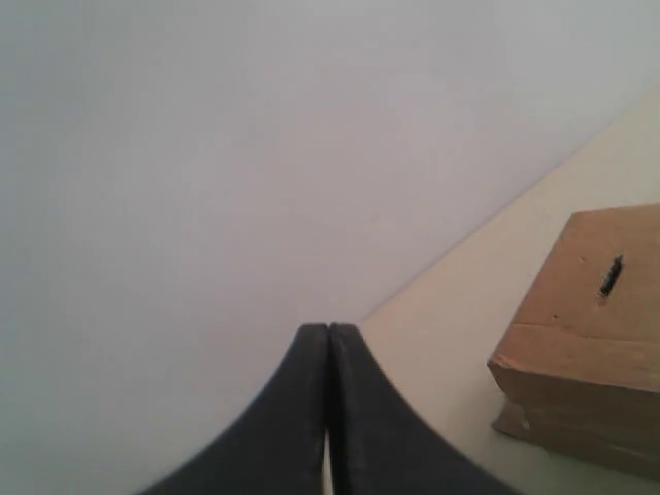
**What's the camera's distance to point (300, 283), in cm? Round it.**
75cm.

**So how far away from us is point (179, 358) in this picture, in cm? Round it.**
73cm.

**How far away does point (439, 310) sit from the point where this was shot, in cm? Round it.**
69cm.

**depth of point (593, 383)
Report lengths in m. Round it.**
0.34m.

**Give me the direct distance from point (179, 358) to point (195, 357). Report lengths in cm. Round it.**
2cm.

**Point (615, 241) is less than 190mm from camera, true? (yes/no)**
No.

